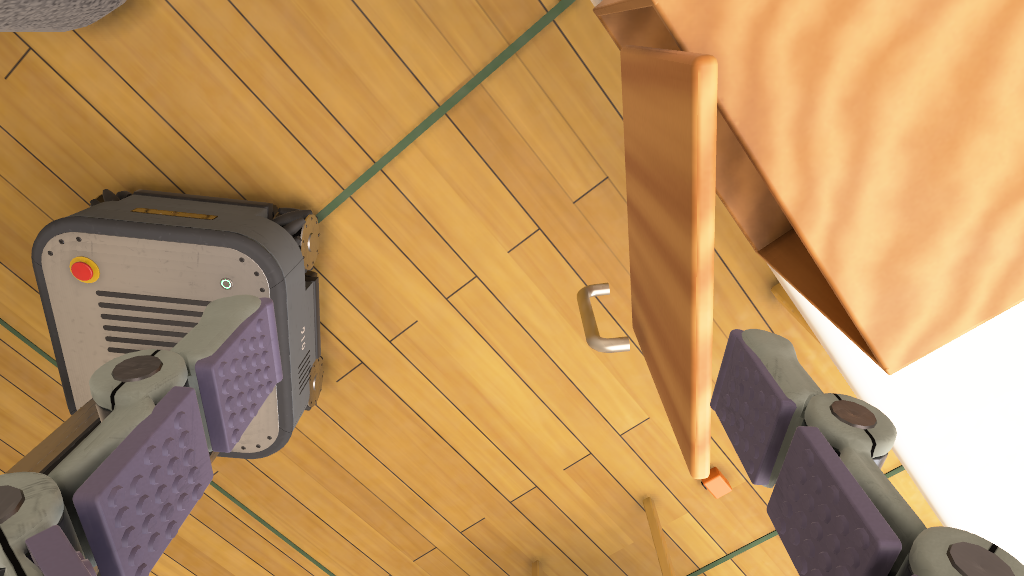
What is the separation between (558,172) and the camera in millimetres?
1129

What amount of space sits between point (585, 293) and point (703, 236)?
0.181 meters

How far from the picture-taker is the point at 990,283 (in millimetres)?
243

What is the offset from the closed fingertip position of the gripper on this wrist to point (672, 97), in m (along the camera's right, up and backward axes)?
(0.057, 0.079, -0.054)

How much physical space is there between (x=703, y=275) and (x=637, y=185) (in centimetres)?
9.4

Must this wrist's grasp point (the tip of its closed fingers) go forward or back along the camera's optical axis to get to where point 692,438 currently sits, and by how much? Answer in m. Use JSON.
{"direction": "forward", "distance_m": 0.084}

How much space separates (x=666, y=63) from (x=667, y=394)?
5.56 inches

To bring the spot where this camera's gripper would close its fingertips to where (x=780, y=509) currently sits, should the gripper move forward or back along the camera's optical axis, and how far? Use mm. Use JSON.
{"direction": "back", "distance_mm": 31}

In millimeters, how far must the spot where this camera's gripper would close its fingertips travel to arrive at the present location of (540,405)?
1245

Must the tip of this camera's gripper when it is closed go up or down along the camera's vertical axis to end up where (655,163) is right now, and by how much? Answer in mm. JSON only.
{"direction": "up", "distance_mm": 65}

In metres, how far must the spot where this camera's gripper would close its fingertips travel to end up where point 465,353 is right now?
1.171

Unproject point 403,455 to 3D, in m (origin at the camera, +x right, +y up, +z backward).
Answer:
(-0.268, -0.413, -1.417)

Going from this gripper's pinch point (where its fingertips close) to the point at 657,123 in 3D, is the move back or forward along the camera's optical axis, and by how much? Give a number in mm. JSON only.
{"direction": "forward", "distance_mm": 80}

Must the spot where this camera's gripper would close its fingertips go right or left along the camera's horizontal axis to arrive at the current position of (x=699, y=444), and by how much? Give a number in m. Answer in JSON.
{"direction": "right", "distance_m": 0.075}

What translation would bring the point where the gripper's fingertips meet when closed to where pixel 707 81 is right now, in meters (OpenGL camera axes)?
(0.060, 0.076, -0.029)

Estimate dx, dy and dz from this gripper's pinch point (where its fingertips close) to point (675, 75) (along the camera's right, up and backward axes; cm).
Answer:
(5.6, 8.4, -4.7)

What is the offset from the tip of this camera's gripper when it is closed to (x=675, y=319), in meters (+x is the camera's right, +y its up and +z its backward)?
(0.067, 0.003, -0.087)

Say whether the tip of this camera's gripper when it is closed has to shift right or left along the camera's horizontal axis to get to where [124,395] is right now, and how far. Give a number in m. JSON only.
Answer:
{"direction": "left", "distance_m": 0.063}

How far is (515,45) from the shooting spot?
1032 millimetres

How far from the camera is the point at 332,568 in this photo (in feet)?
5.179
